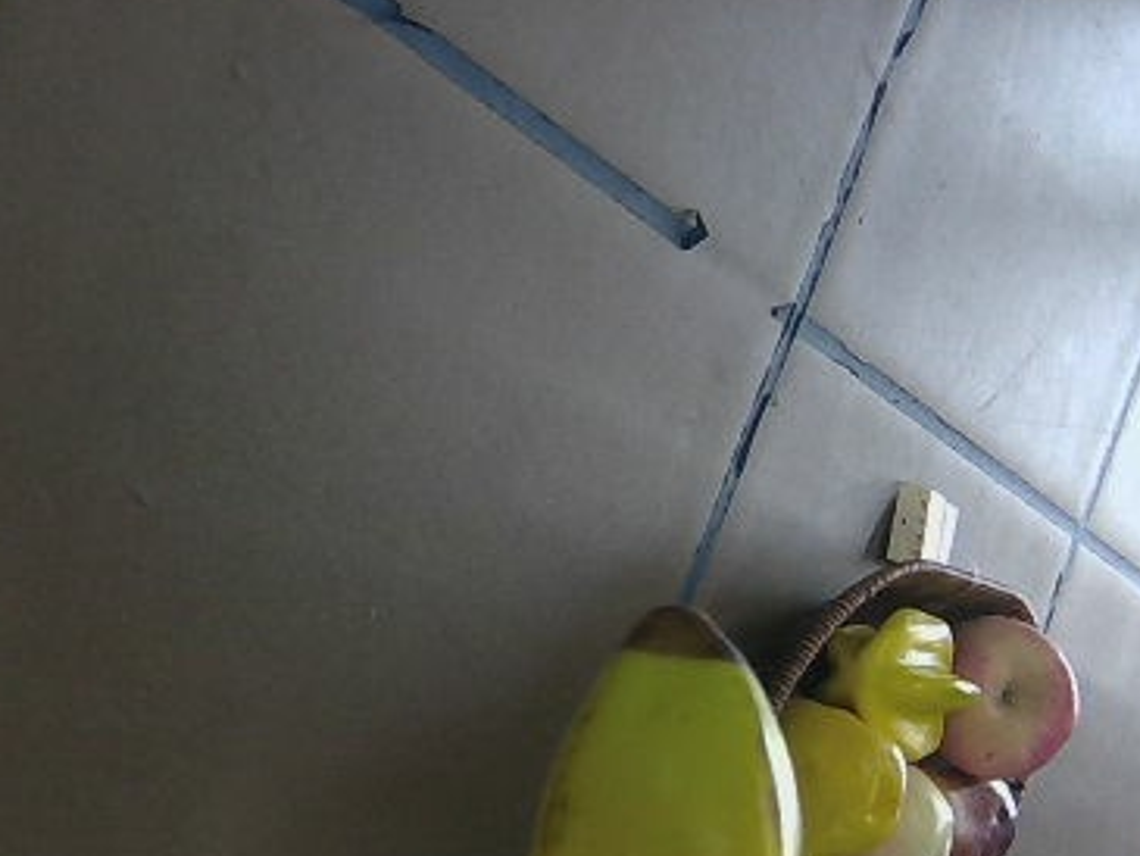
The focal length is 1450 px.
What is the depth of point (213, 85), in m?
0.407
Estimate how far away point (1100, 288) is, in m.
0.875
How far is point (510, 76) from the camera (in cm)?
48.7
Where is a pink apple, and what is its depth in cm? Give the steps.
Pixel: (1016, 723)
Endpoints: (1005, 775), (1020, 619)
Size in the image = sqrt((1020 - 1005)^2 + (775 - 619)^2) = 157 px
Physical size: about 7.9 cm
Depth = focal length * physical size / size in the image = 1450 * 7.9 / 157 = 73.0 cm
